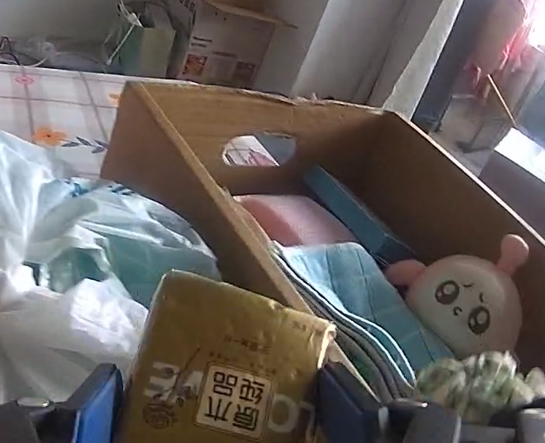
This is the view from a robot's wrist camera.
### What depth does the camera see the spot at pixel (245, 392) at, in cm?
12.5

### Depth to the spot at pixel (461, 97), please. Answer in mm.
2565

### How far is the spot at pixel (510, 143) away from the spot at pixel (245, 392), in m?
1.457

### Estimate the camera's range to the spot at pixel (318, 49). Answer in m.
1.738

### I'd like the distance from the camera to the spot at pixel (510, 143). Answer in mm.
1422

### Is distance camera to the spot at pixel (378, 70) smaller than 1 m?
no

